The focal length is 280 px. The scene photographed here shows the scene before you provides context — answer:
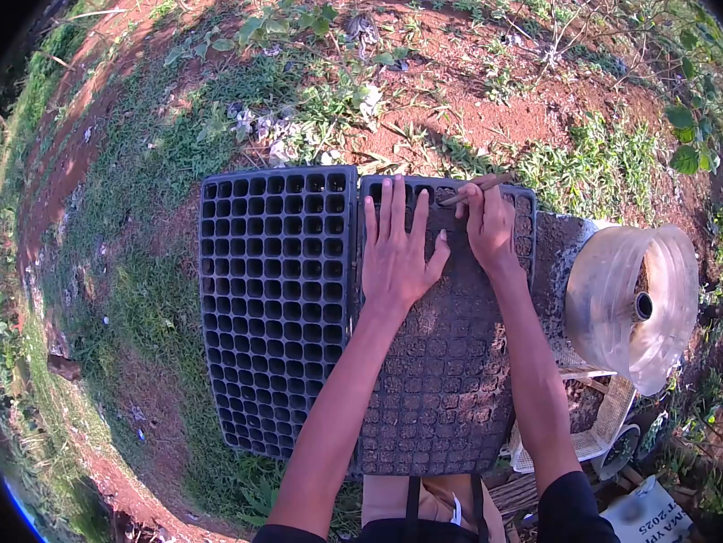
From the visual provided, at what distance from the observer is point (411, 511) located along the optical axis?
1.225ft

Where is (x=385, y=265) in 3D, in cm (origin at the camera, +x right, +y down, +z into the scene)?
(3.1, -0.7, 35.4)

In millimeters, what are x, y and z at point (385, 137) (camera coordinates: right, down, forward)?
(96, -573, 1087)

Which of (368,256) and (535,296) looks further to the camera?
(535,296)

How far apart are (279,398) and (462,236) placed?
15.41 inches

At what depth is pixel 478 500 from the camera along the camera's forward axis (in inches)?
15.58

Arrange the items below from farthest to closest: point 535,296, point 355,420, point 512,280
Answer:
point 535,296 → point 512,280 → point 355,420

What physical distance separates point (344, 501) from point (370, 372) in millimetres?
1302

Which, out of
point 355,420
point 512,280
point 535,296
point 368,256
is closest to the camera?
point 355,420

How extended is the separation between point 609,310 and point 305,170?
0.466 m

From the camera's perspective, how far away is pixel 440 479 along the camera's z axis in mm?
509

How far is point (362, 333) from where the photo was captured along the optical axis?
33.4cm

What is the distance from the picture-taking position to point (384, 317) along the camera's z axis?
0.338 metres

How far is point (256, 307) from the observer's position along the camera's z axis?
0.413 meters

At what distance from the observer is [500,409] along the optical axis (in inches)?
15.26

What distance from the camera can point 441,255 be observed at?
34.7 centimetres

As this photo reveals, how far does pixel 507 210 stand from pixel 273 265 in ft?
1.097

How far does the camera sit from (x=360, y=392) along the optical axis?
0.294m

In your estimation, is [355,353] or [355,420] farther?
[355,353]

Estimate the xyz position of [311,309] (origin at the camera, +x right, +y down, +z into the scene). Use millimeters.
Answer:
(-74, 56, 403)

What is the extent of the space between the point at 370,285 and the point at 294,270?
117 millimetres

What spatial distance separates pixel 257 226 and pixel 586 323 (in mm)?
506

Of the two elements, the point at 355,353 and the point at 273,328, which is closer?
the point at 355,353
